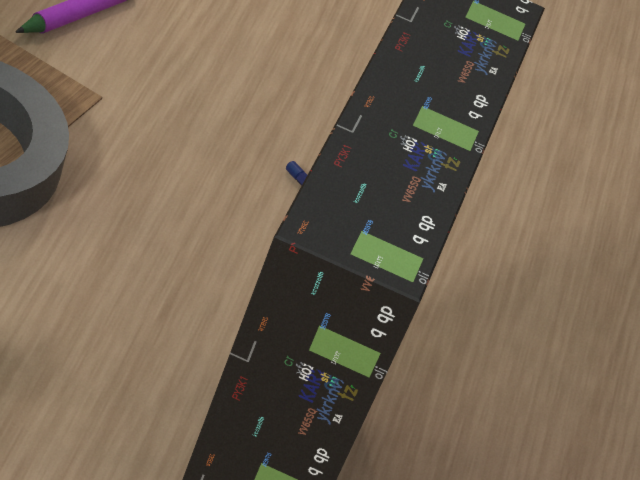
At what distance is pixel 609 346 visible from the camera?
1036mm

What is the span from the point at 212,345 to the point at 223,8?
28.8cm

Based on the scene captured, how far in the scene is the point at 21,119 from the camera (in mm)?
1006

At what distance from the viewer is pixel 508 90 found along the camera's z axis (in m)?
0.717

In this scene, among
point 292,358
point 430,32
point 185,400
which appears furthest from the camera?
point 185,400

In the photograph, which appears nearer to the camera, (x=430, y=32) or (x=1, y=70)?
(x=430, y=32)

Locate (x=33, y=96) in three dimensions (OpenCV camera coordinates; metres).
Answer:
(-0.159, -0.079, 1.008)

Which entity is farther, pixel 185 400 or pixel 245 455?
pixel 185 400

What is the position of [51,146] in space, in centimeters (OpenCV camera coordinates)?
(-14.5, -5.1, 98.4)

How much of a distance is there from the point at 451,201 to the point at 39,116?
0.398m

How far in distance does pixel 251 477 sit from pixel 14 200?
309 mm

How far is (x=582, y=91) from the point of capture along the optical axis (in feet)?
3.945

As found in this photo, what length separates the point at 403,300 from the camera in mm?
621

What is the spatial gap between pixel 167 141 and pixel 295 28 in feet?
0.502

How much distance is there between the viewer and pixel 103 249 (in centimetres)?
97.7

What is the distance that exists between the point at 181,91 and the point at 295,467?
44.1 centimetres

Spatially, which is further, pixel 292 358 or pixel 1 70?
pixel 1 70

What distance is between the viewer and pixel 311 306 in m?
0.636

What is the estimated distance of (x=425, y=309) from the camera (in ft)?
3.331

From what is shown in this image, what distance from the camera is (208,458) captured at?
702 mm

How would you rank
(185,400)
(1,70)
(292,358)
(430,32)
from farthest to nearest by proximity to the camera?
(1,70) → (185,400) → (430,32) → (292,358)

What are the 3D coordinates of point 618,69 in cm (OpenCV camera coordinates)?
(20.2, -11.5, 123.2)

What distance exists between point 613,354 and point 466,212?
0.408 feet
